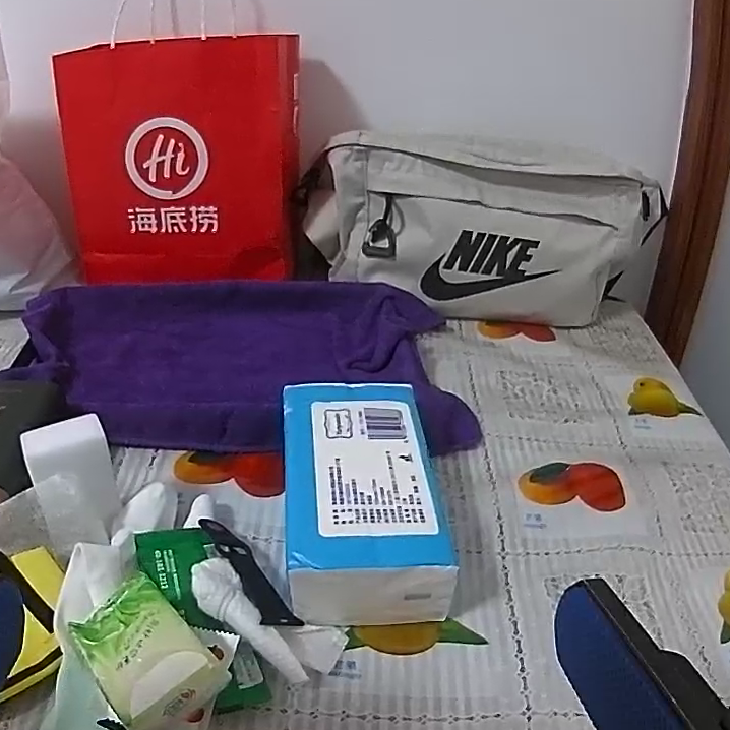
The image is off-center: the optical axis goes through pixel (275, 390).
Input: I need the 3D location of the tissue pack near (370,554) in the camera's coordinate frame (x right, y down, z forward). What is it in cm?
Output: 4.0, 7.8, 30.8
